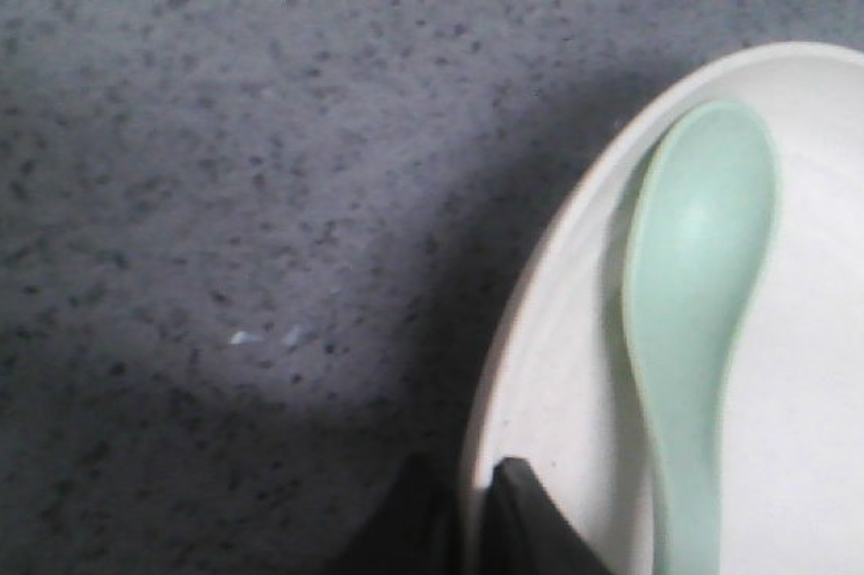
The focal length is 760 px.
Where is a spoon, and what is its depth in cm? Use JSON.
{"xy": [701, 228], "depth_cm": 16.9}
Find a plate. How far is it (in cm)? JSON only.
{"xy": [822, 476], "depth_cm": 19.9}
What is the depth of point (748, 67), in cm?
16.0
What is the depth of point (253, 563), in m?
0.127
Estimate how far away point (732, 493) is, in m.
0.181
